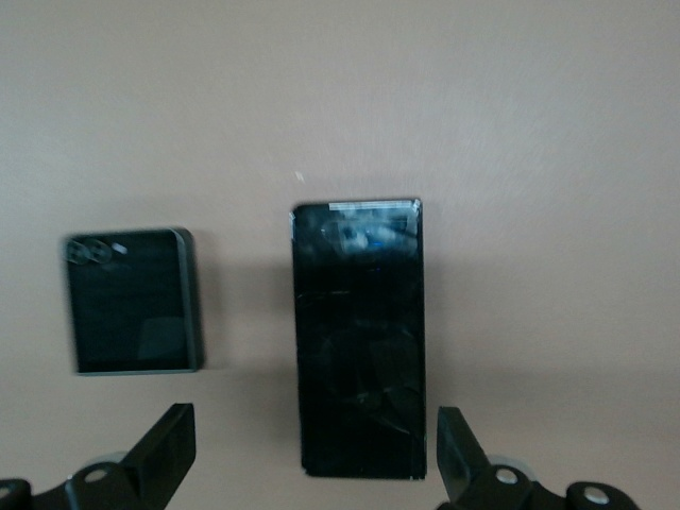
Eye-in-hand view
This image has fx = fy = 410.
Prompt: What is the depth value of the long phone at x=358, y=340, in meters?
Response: It's about 0.224 m away.

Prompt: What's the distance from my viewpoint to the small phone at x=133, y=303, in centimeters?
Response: Roughly 23.3 cm.

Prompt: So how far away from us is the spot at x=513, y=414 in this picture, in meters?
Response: I'd estimate 0.235 m.

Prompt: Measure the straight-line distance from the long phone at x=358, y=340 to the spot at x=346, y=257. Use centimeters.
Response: Roughly 4.6 cm.

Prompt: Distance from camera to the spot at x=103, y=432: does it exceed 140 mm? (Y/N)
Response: Y

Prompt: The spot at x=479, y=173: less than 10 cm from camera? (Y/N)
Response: N

